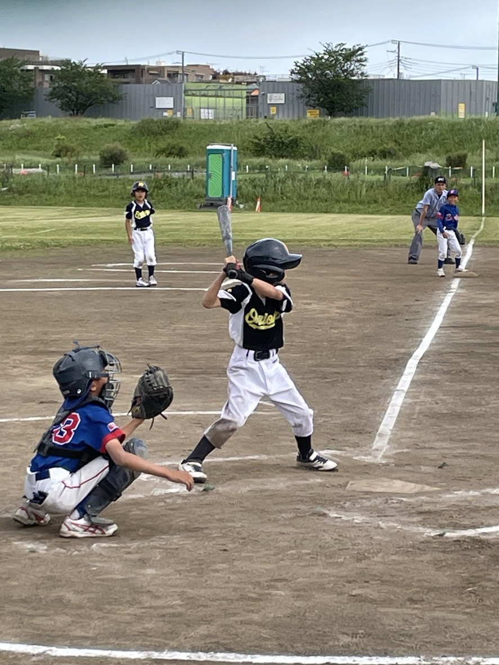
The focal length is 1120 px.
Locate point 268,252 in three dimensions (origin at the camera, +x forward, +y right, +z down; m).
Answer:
(8.72, 0.15, -0.62)

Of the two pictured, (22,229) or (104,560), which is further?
(22,229)

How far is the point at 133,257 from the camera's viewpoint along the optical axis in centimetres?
2940

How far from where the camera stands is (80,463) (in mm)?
7308

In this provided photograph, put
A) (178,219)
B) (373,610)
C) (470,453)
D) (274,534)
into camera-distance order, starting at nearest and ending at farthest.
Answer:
(373,610)
(274,534)
(470,453)
(178,219)

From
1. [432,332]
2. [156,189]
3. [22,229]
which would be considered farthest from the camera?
[156,189]

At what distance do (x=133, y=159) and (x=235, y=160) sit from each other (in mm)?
23959

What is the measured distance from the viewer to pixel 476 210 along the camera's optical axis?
49337 mm

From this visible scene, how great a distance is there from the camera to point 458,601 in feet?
19.5

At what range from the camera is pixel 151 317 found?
1798 cm

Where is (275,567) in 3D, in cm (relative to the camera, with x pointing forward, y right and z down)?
(654, 15, 137)

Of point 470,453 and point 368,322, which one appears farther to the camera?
point 368,322

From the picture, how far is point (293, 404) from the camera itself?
8870 millimetres

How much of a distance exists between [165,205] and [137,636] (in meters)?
49.3

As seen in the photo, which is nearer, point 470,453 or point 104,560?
point 104,560

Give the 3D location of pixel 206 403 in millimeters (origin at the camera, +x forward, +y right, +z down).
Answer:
(11636, -443, 731)

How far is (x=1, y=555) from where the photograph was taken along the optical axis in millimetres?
6840

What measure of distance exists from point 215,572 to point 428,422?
4.59 meters

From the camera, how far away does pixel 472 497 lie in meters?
8.05

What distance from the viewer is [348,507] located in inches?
308

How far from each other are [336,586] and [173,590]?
0.90 metres

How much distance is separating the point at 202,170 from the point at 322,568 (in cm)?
5828

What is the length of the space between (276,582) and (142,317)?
39.0ft
